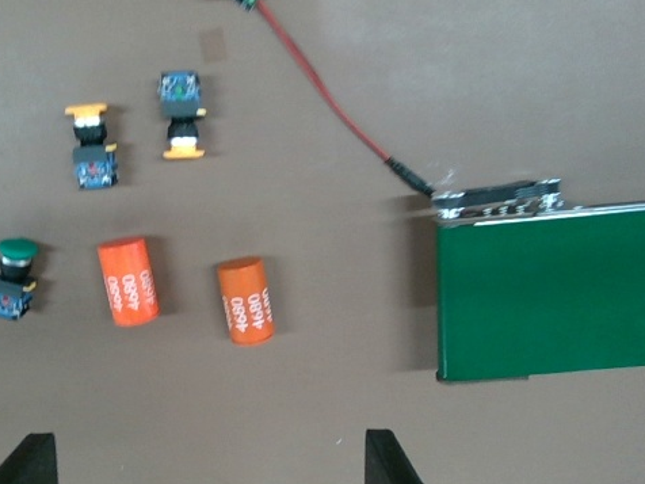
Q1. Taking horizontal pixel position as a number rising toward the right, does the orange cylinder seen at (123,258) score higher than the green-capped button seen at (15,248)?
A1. Yes.

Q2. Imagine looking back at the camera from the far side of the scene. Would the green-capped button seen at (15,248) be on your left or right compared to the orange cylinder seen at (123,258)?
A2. Right.

